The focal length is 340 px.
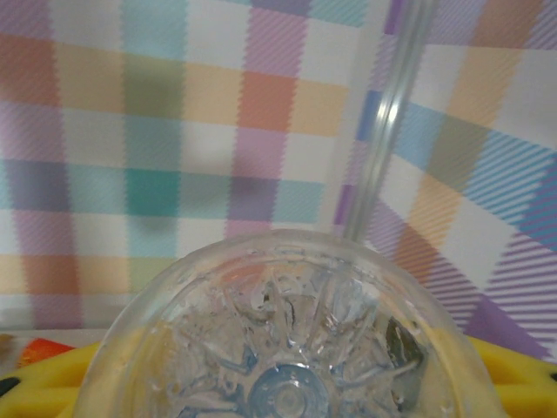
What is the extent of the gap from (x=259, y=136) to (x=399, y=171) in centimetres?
24.4

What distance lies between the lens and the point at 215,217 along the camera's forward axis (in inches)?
24.89

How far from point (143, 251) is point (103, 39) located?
35.3 centimetres

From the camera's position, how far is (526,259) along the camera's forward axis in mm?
355

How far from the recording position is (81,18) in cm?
45.7

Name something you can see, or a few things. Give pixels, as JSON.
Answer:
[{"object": "clear plastic bottle", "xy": [286, 340]}]

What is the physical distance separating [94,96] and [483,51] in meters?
0.533

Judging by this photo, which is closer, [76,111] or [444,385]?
[444,385]

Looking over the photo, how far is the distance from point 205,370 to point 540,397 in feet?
0.196

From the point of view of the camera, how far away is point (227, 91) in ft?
1.760

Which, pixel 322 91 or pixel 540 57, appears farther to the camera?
pixel 322 91

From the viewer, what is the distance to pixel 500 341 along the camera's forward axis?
37.8 cm

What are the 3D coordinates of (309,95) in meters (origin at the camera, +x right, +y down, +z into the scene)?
(0.058, -0.190, 0.566)

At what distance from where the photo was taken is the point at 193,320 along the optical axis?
77 mm

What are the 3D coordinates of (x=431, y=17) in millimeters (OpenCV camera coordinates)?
(235, -288, 508)

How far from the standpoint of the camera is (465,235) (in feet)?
1.428

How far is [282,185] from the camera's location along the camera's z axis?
0.630 m
